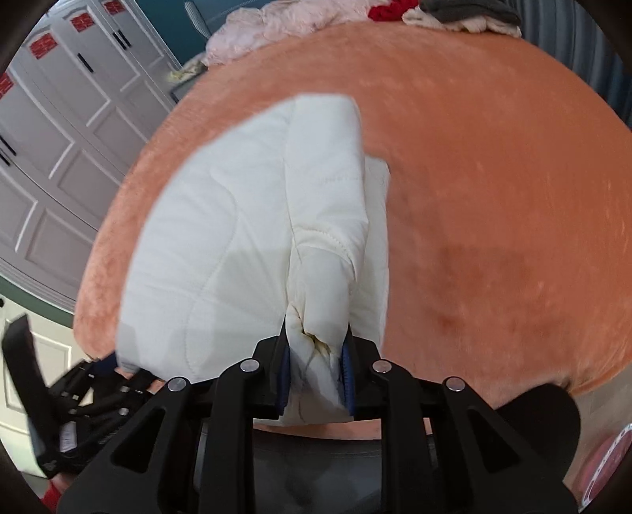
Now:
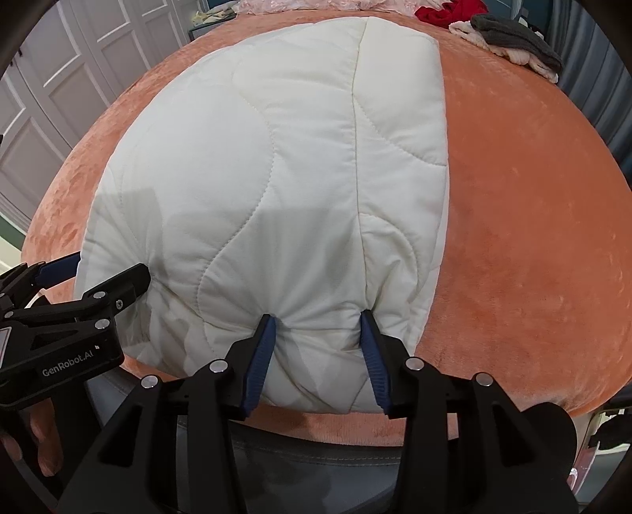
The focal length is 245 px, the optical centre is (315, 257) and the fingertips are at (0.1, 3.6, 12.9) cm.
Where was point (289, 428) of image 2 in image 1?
[315, 431]
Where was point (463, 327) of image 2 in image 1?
[431, 332]
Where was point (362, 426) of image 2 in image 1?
[364, 424]
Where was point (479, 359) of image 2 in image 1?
[451, 360]
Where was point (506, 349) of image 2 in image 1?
[479, 346]
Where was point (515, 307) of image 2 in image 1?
[486, 303]
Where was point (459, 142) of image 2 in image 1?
[419, 156]
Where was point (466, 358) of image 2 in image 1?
[436, 360]
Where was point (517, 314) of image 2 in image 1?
[489, 310]
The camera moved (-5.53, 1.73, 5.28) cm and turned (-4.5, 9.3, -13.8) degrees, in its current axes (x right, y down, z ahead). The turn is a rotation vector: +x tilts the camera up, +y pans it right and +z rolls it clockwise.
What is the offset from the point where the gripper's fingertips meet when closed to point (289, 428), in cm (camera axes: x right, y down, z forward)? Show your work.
Same point in image 1: (315, 431)
Lens distortion: too large to triangulate
Depth by eye ≈ 14.0 cm
Right of the camera ≈ -1.9 cm
Down from the camera ≈ 11.9 cm
From the fingertips = (right, down, depth) - fingertips = (-1.9, 11.9, 14.0) - (0.1, 3.6, 12.9) = (-2.0, 8.3, 1.1) cm
If I closed now, would that point be between the fingertips? no
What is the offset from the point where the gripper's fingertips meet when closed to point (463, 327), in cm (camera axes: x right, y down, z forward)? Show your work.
Same point in image 1: (431, 332)
Lens distortion: too large to triangulate
Depth by eye ≈ 15.0 cm
Right of the camera ≈ 10.8 cm
Down from the camera ≈ 5.1 cm
From the fingertips = (right, down, depth) - fingertips = (10.8, 5.1, 15.0) - (0.1, 3.6, 12.9) = (10.7, 1.5, 2.1) cm
If I closed now, would that point be between the fingertips? no
